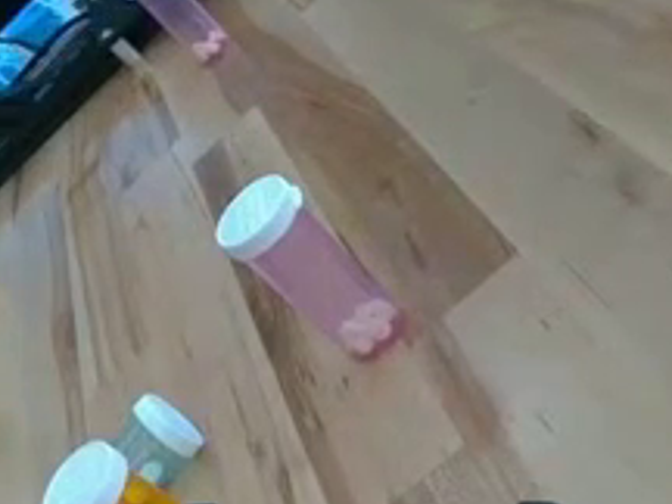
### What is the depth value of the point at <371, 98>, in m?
~0.429 m

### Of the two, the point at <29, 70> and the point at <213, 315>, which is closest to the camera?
the point at <213, 315>

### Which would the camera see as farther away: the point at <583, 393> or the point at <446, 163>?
the point at <446, 163>

